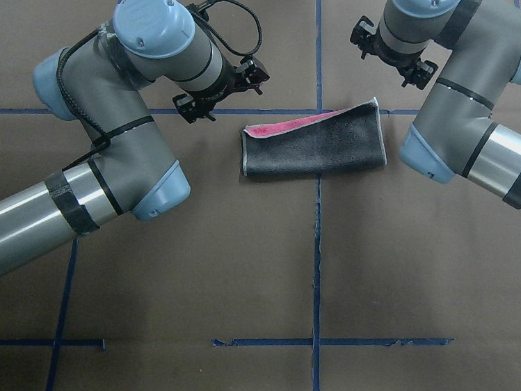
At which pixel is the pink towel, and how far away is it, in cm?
(350, 137), 87.7 cm
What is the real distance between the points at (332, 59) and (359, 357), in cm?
53.8
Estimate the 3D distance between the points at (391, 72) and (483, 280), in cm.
41.3
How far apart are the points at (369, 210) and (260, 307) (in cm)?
23.9
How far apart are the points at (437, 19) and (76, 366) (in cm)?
71.6
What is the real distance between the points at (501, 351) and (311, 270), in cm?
32.1
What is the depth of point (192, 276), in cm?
79.0
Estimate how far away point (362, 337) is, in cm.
75.9
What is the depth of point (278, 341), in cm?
75.8
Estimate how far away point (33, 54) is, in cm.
93.5
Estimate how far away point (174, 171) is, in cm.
58.8
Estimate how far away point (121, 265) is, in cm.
79.4
